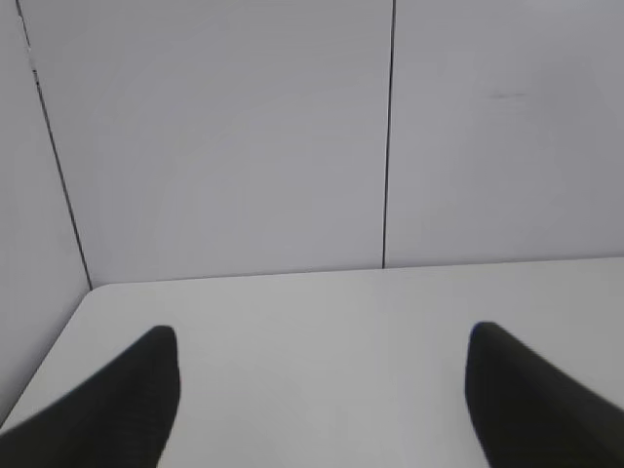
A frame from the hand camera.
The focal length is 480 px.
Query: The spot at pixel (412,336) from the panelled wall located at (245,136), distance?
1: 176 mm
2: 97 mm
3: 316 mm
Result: 3: 316 mm
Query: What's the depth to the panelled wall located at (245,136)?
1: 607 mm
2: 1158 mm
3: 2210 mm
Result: 1: 607 mm
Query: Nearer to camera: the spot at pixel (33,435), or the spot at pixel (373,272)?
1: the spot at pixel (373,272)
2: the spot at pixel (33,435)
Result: 2: the spot at pixel (33,435)
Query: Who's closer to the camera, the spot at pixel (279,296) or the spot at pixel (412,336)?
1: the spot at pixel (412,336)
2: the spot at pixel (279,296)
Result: 1: the spot at pixel (412,336)
